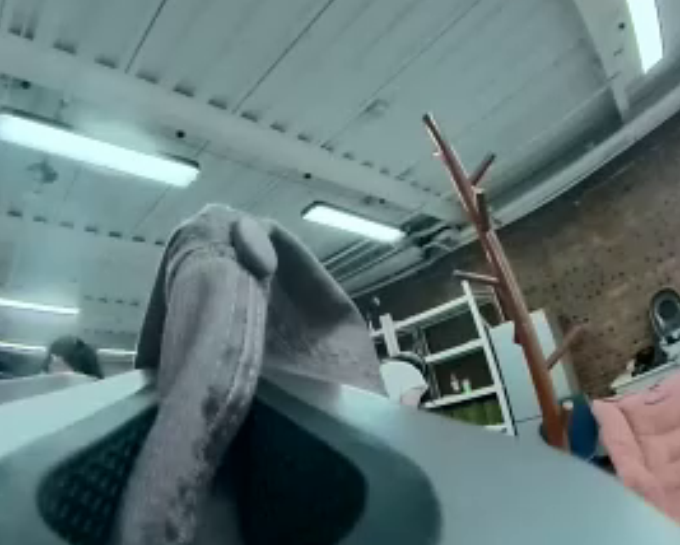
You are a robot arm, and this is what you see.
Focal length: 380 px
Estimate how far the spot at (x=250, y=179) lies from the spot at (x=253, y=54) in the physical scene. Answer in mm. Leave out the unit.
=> 1175
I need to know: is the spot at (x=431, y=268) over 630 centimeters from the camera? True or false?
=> False.
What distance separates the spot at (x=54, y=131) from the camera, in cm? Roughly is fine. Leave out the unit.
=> 140
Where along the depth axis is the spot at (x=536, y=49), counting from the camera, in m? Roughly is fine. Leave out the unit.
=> 2.30
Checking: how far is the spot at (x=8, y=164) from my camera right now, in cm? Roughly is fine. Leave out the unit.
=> 191
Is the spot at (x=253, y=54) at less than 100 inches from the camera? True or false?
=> True.
